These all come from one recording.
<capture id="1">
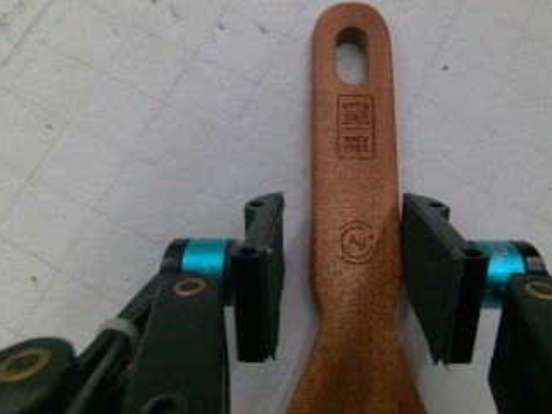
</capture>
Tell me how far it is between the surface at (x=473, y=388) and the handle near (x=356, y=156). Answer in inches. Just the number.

2.9

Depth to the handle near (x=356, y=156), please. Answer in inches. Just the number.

4.2

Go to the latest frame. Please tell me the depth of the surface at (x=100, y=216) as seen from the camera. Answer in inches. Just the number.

4.6

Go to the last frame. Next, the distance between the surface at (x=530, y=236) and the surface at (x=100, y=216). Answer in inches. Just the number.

5.1

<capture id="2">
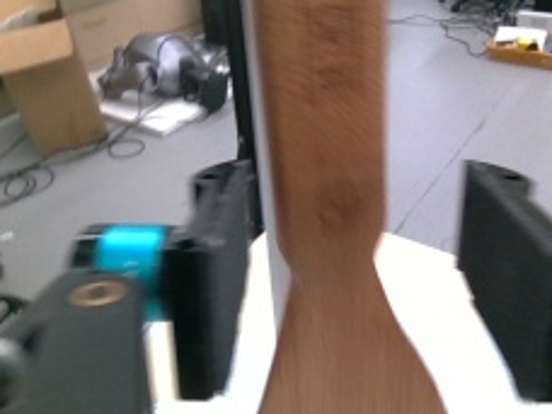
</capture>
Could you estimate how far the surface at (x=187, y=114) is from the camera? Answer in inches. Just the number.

91.8

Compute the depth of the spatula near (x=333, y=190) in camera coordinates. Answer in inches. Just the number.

3.9

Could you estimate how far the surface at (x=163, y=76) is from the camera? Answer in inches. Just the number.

93.6

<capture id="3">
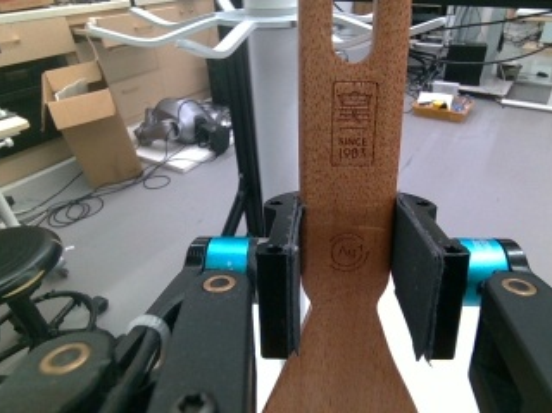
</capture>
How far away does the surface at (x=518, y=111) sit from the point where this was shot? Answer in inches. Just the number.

105.7

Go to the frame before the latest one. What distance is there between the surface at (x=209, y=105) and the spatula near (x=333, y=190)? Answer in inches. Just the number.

92.5

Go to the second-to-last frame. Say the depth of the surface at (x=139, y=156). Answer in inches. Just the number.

83.9

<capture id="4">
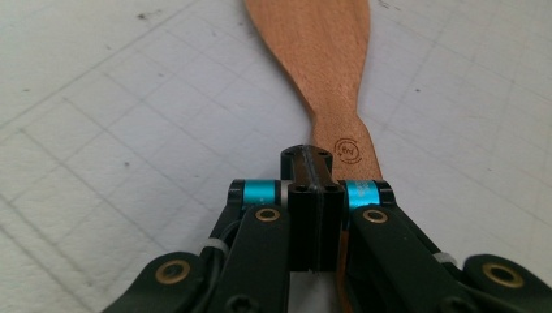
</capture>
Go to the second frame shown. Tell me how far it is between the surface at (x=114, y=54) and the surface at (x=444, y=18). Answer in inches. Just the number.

80.5

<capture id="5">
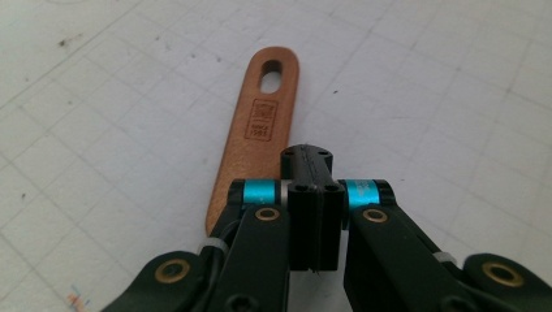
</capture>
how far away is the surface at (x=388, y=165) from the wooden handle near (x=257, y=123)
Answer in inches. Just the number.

2.3

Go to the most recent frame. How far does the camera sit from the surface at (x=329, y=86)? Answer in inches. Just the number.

5.4

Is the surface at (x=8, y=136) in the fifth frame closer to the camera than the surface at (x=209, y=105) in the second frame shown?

yes

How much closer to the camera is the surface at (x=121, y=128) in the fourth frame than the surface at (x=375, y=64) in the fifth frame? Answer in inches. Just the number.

1.0

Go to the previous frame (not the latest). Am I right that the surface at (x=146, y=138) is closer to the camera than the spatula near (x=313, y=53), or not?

yes

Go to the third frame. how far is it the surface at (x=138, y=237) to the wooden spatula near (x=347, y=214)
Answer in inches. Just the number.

70.9

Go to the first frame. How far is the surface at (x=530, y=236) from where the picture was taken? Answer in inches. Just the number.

4.2

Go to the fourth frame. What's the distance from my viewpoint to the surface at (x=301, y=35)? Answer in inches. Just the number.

5.6

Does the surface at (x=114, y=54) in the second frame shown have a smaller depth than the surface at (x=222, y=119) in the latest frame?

no

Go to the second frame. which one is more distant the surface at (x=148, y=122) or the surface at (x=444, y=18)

surface at (x=444, y=18)

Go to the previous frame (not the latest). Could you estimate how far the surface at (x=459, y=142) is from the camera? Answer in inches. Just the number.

5.3

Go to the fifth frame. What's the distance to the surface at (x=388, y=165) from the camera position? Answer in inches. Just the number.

4.6

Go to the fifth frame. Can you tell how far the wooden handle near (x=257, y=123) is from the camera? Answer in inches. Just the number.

4.7

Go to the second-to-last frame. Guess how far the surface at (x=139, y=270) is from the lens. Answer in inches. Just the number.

3.6

